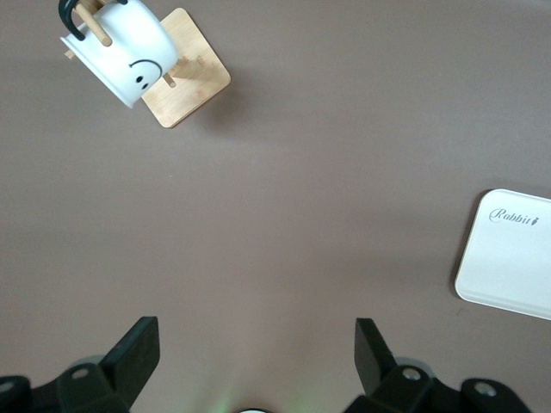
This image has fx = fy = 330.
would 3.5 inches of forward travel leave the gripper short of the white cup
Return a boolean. true
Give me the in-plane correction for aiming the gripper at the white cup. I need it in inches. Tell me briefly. Approximately 5.3 inches to the left and 8.3 inches up.
